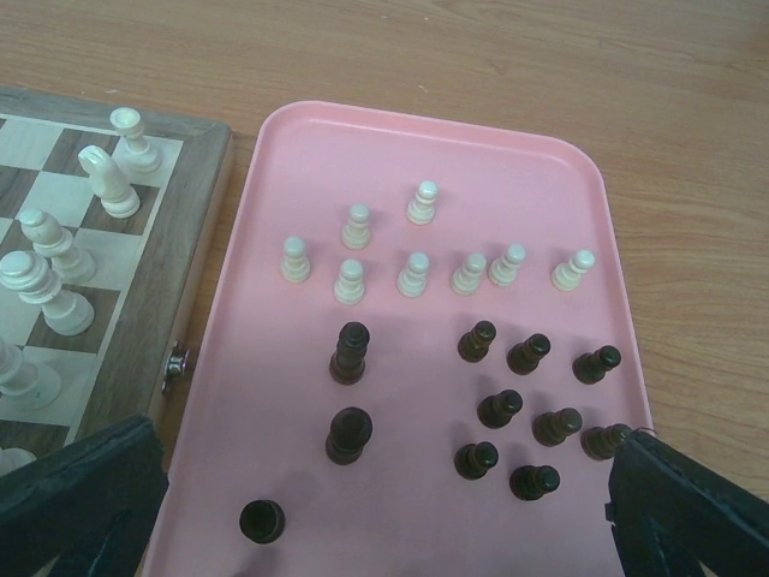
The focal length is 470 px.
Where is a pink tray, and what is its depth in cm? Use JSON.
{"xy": [393, 513], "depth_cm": 20.6}
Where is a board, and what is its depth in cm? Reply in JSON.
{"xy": [150, 253], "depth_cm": 22.6}
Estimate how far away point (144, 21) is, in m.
0.338
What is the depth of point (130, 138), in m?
0.229
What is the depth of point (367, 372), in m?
0.235
